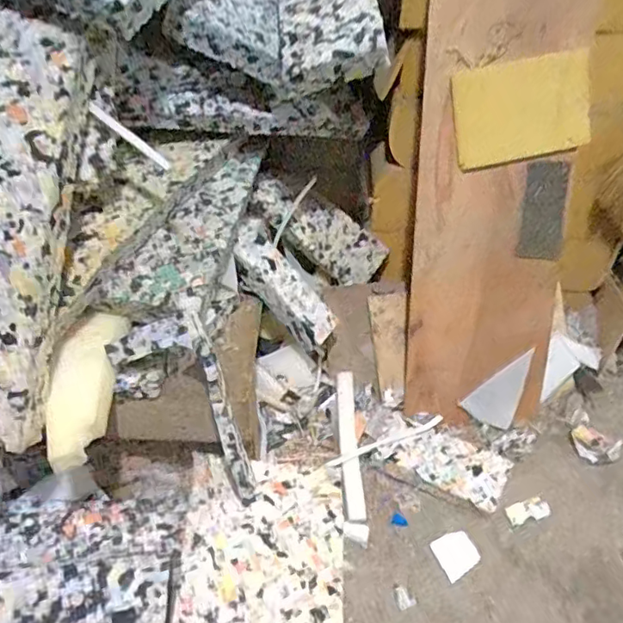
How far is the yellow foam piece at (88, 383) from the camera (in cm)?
71.6
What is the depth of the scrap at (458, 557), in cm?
82.3
